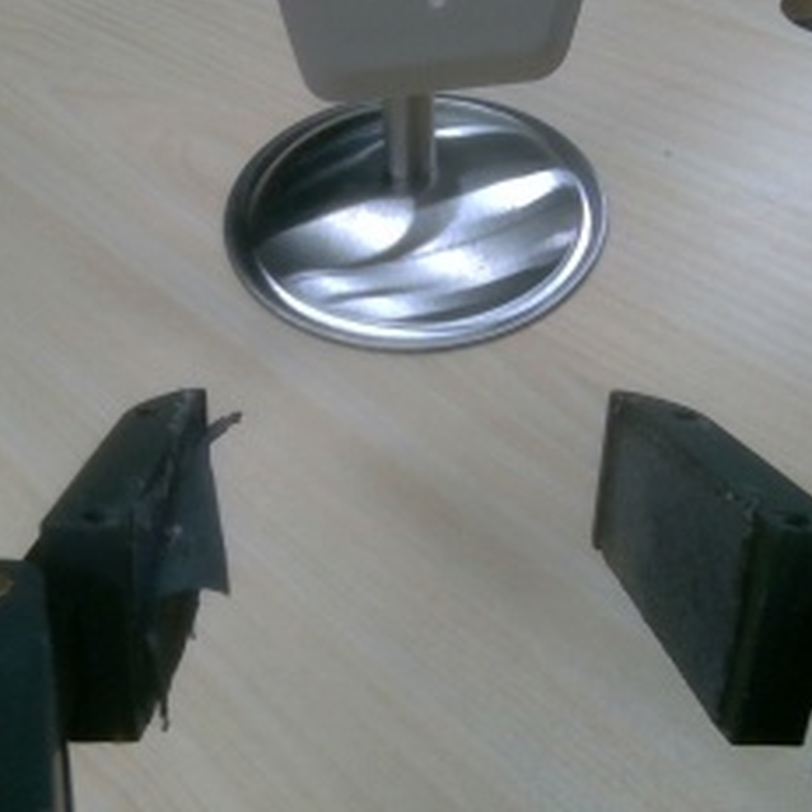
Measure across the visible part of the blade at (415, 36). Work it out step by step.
True span ≈ 4.3 cm
Endpoints: (288, 36), (572, 36)
Apparent span = 572 − 288 = 284 px
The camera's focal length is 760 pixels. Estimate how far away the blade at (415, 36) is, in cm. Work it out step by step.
Depth = focal length × true span / apparent span = 760 × 4.3 / 284 = 11.5 cm
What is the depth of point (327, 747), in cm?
19.0
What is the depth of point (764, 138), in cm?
30.8
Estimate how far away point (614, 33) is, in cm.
35.9
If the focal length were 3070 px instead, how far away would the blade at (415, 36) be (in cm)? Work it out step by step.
Depth = focal length × true span / apparent span = 3070 × 4.3 / 284 = 46.5 cm
